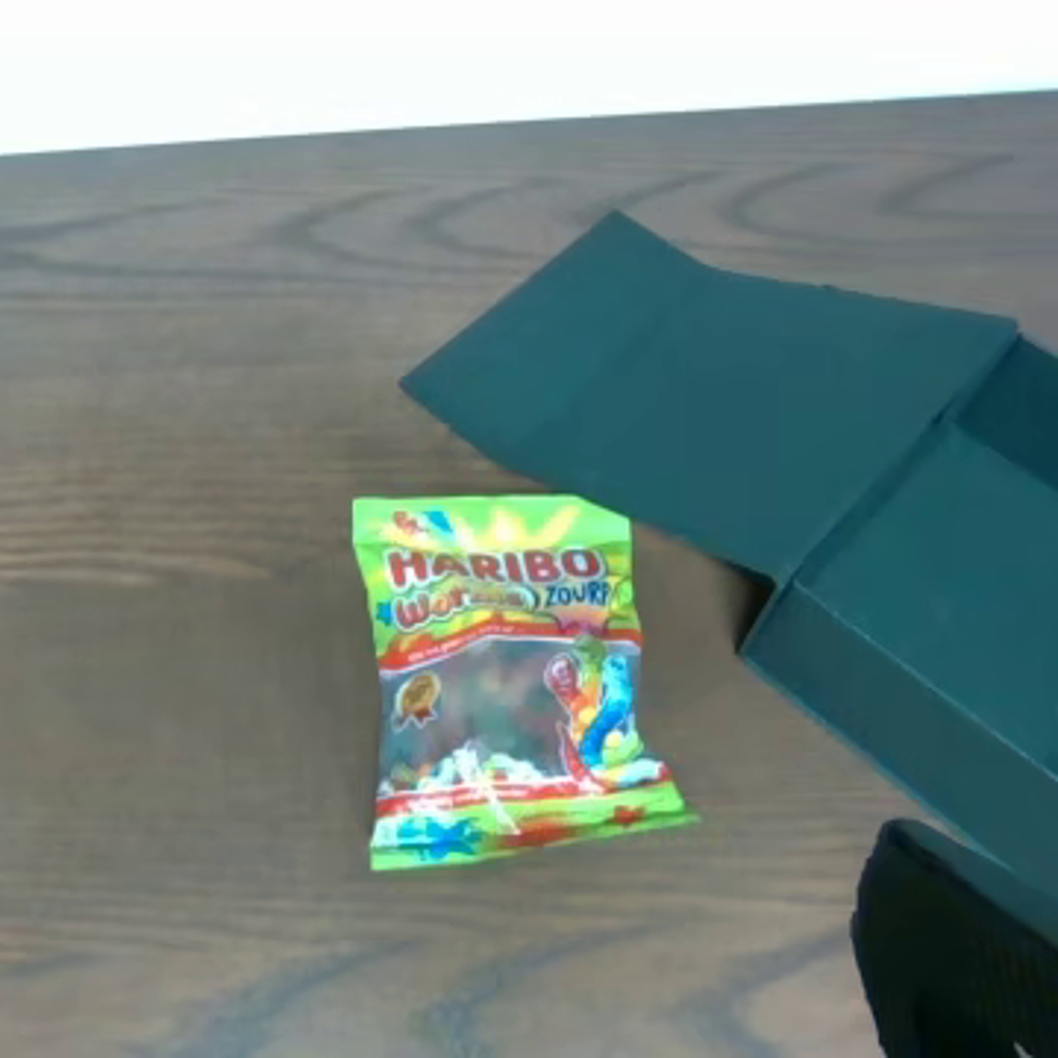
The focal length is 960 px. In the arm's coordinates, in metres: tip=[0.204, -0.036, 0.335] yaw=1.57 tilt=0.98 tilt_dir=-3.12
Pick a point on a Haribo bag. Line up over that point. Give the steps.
Haribo bag: at (515, 768)
Spot straight below the gripper: (423, 1031)
Offset right in the picture ≈ 0.040 m
Offset up in the picture ≈ 0.100 m
Picture right, in the arm's axes = (cos(yaw), sin(yaw)) = (cos(1.57), sin(1.57)) = (0.001, 1.000)
Picture up, in the arm's axes = (-sin(yaw), cos(yaw)) = (-1.000, 0.001)
Move = offset right * picture right + offset up * picture up = 0.040 * (0.001, 1.000) + 0.100 * (-1.000, 0.001) = (-0.100, 0.040) m
Goal = tip + move = (0.204, -0.036) + (-0.100, 0.040) = (0.104, 0.004) m
Length of the move = sqrt((-0.100)^2 + 0.040^2) = 0.108 m
Lined up before the move (within 0.02 m)? 0.108 >= 0.02, so no
